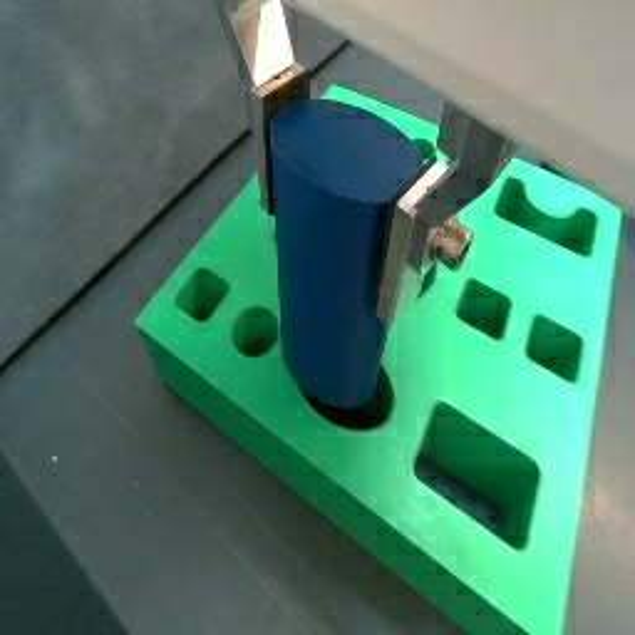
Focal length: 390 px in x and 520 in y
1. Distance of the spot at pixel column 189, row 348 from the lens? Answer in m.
Approximately 0.213 m.
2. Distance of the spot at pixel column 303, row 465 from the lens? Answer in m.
Approximately 0.191 m.
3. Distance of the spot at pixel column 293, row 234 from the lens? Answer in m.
Approximately 0.130 m.
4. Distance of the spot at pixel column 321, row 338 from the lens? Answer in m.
Approximately 0.148 m.
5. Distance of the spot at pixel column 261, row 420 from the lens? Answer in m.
Approximately 0.193 m.
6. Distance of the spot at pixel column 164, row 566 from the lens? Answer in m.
Approximately 0.208 m.
